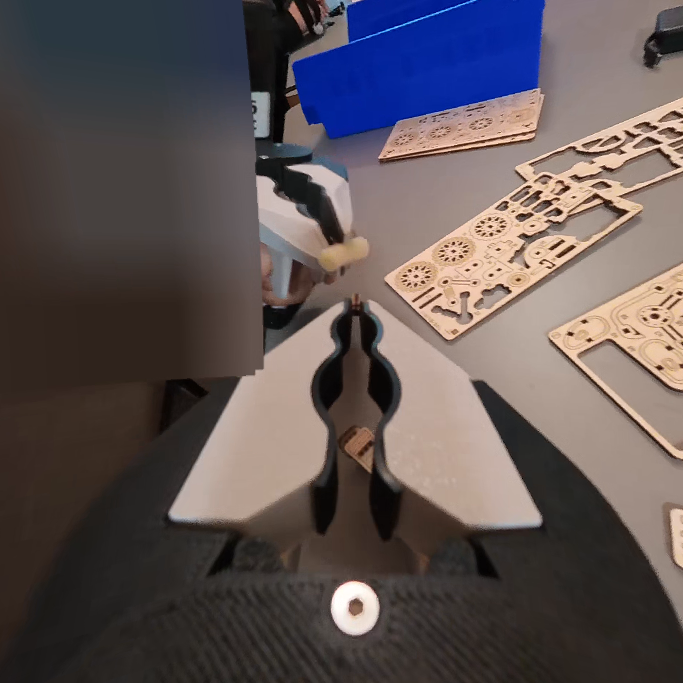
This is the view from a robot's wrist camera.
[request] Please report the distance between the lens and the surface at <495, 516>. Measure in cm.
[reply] Approximately 6.4 centimeters
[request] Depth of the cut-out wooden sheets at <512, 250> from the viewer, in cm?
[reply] Approximately 28.4 centimeters
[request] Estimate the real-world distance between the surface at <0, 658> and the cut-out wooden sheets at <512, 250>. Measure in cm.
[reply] Approximately 33.9 centimeters
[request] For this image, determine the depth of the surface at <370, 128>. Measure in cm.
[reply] Approximately 51.7 centimeters
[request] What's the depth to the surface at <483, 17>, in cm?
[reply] Approximately 37.6 centimeters
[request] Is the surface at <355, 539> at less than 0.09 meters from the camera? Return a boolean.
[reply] False
